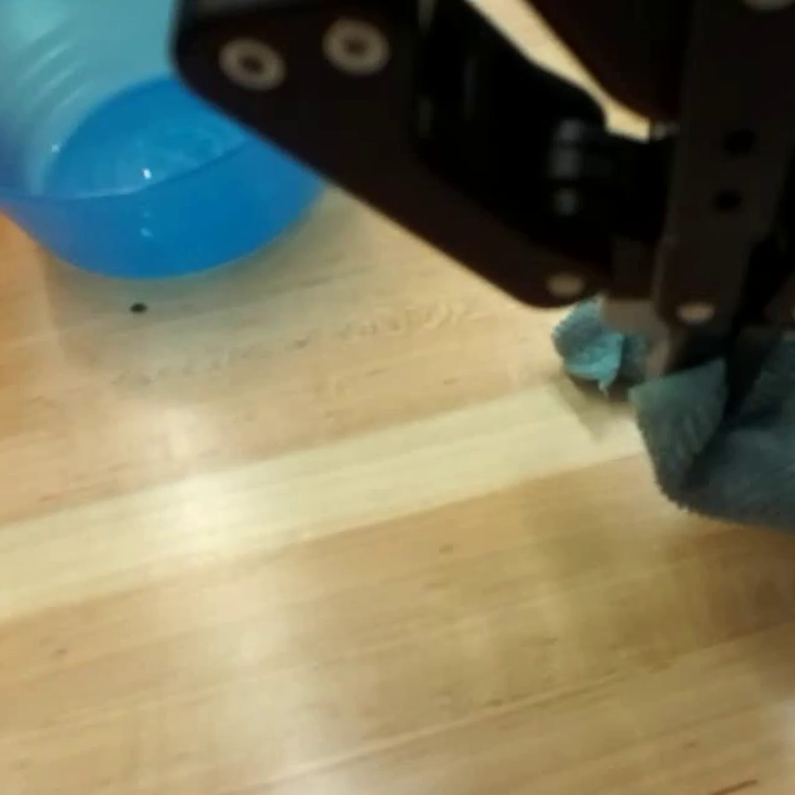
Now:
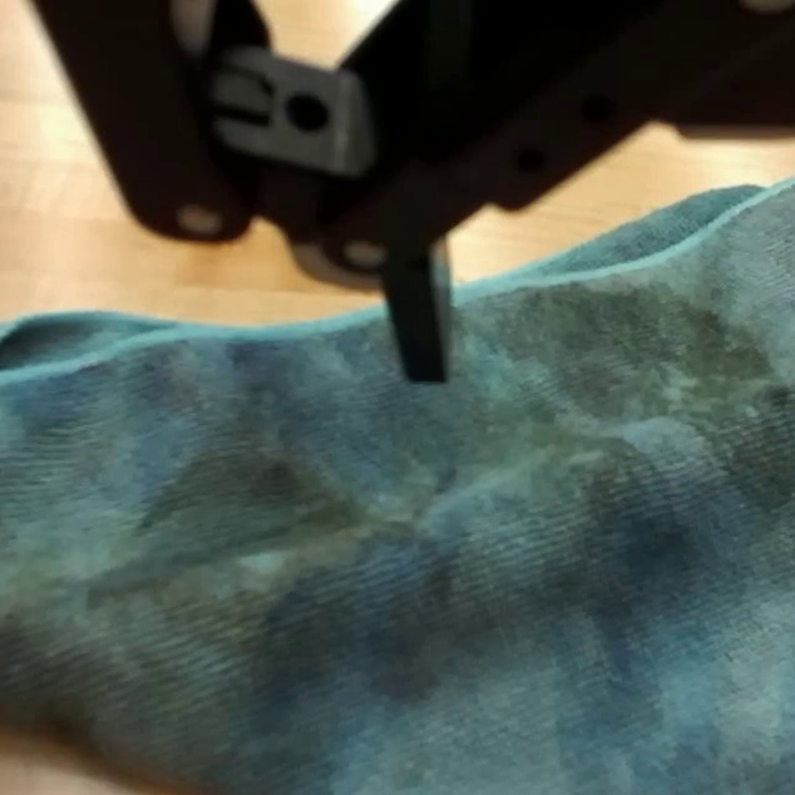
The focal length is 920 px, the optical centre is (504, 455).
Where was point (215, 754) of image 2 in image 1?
moved
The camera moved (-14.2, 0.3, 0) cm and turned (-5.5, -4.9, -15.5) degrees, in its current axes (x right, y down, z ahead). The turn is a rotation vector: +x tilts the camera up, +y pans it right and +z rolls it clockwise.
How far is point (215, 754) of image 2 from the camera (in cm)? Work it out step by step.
In image 1: it moved, so can't triangulate
Estimated depth ~ 15.4 cm
